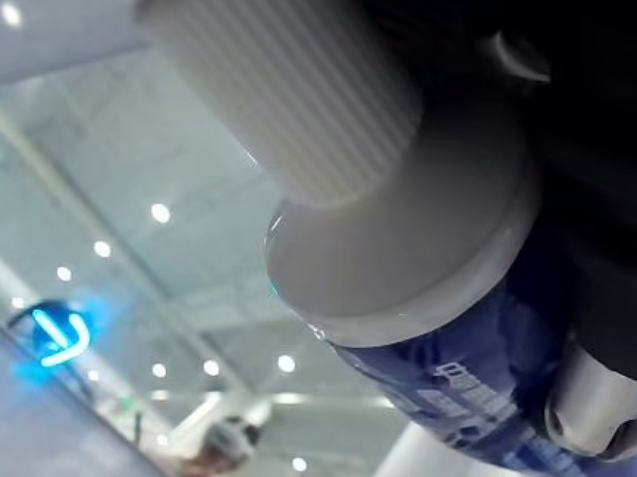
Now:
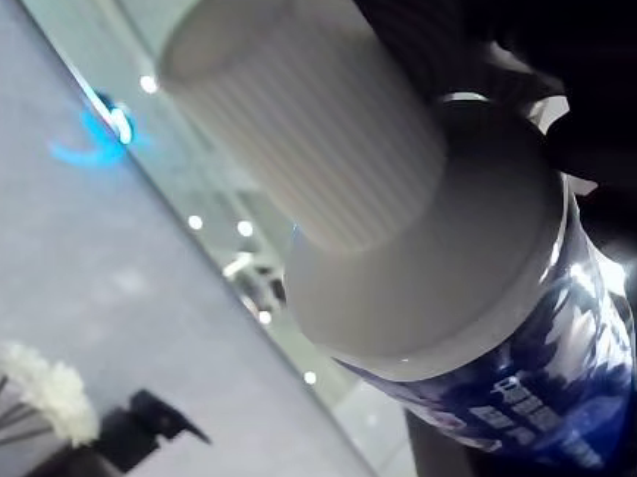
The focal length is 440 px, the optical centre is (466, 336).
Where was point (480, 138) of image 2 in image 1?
on the gripper
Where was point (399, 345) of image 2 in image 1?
moved
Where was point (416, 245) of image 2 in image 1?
moved
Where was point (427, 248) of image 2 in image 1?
moved
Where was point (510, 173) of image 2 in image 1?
on the gripper
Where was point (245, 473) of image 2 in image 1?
out of view
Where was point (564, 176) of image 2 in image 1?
on the gripper
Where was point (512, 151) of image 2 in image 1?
on the gripper
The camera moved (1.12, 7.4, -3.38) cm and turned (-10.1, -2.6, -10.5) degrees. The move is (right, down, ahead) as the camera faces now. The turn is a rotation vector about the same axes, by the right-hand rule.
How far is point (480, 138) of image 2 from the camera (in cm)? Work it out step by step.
In image 1: it moves with the camera, so can't triangulate
Estimated depth ≈ 6.2 cm
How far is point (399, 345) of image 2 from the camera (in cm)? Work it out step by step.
In image 1: it moved, so can't triangulate
Estimated depth ≈ 6.5 cm
